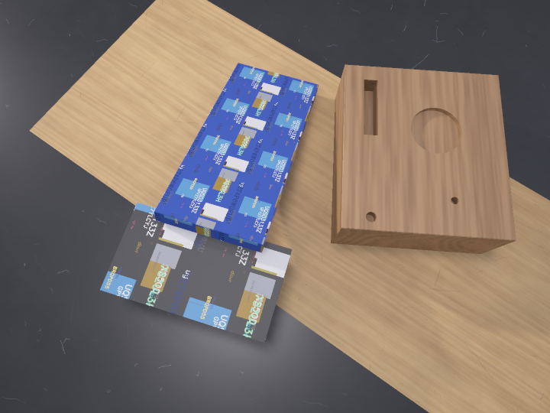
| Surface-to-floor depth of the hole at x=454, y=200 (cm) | 0.9 |
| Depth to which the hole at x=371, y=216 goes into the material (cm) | 0.8 |
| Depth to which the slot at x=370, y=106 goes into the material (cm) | 1.8 |
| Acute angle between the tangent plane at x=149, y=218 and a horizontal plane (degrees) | 0 |
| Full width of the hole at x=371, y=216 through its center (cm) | 0.9 |
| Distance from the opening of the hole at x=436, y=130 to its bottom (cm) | 0.5 |
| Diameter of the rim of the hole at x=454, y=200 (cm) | 0.6 |
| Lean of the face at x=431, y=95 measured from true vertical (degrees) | 90 |
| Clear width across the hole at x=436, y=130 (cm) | 4.4 |
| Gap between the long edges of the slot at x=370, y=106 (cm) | 1.2 |
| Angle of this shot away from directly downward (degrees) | 17 |
